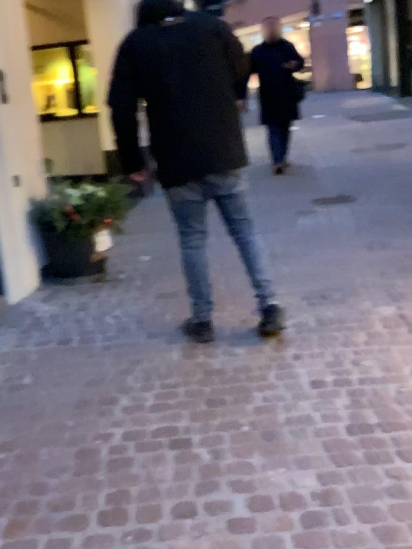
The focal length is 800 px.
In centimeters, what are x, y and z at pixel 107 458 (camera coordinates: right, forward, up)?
(-34, 272, -63)

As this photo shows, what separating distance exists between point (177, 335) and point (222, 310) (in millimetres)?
433

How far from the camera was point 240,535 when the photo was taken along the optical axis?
2.24m

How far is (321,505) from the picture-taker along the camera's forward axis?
2.36 meters

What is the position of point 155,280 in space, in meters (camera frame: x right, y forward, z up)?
(-0.32, 4.95, -0.04)

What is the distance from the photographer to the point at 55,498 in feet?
8.14

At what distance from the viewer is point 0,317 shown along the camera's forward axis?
437 cm

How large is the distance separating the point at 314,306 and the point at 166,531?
2.12 meters

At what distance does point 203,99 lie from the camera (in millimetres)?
3482

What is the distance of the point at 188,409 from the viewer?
10.1ft

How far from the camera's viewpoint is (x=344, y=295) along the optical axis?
4329mm

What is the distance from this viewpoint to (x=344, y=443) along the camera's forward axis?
2.73 metres

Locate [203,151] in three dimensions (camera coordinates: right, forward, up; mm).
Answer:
(-11, 3494, 546)

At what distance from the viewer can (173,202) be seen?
3.73m
